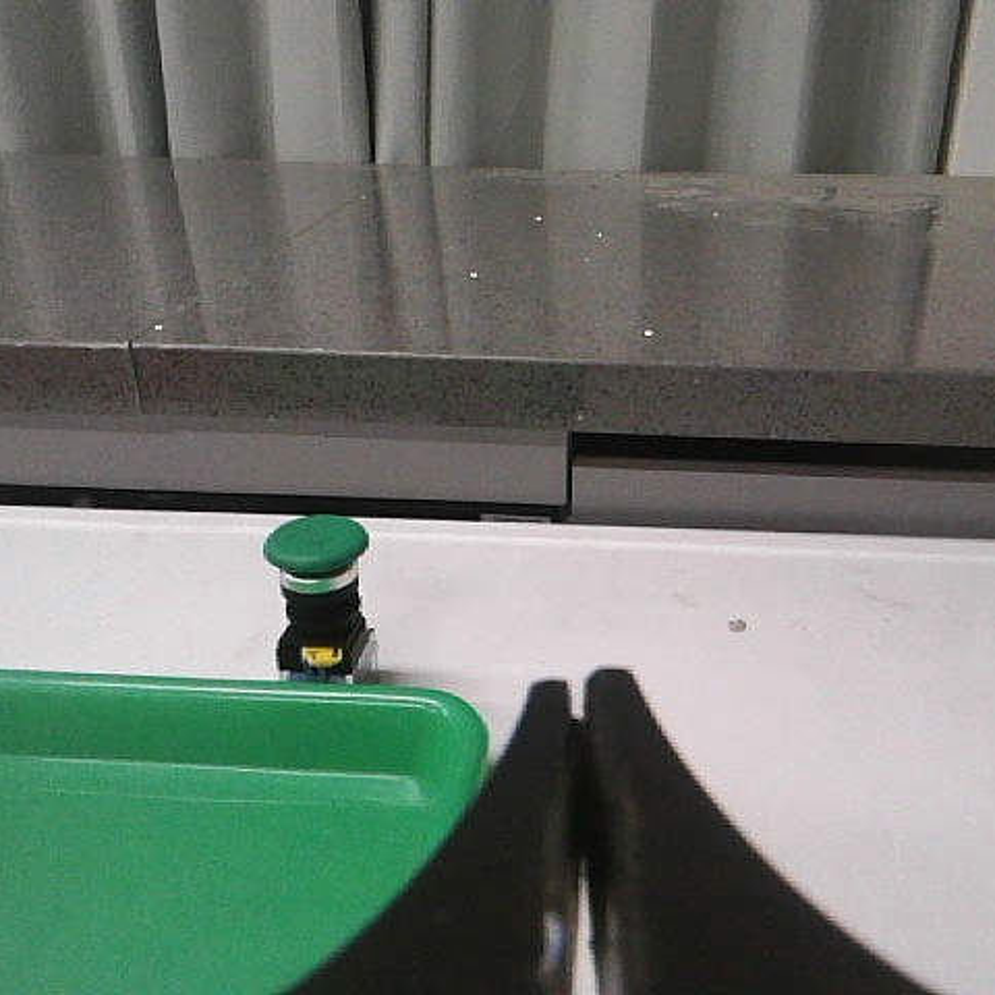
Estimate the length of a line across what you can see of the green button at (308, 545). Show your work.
Actual span ≈ 3.7 cm
Edge pixels: (266, 545), (367, 545)
Span in pixels = 367 - 266 = 101 px
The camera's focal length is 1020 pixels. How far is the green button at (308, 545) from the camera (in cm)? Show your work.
Depth = focal length * actual span / span in pixels = 1020 * 3.7 / 101 = 37.4 cm
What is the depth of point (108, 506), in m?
0.579
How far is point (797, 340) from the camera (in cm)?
54.1
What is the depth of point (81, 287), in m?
0.616
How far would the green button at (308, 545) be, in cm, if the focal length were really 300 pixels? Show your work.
Depth = focal length * actual span / span in pixels = 300 * 3.7 / 101 = 11.0 cm
